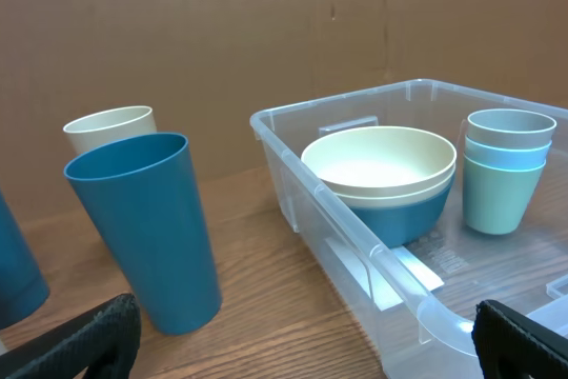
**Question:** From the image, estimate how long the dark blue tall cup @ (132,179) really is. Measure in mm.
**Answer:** 179

